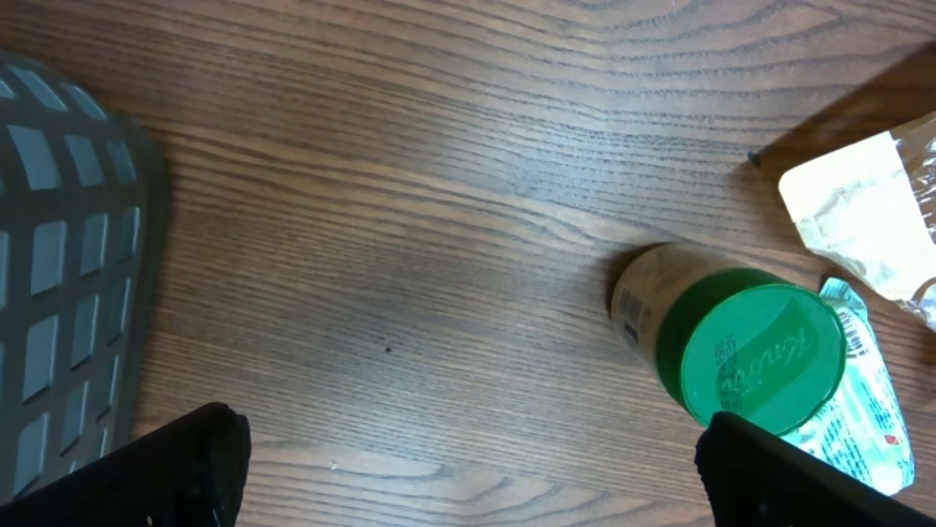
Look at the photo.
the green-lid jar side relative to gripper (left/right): right
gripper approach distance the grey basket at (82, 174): 84 millimetres
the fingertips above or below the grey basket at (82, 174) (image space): below
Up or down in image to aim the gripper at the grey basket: up
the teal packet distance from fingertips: 264 millimetres
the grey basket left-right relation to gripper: left
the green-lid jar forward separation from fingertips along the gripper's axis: 78 millimetres
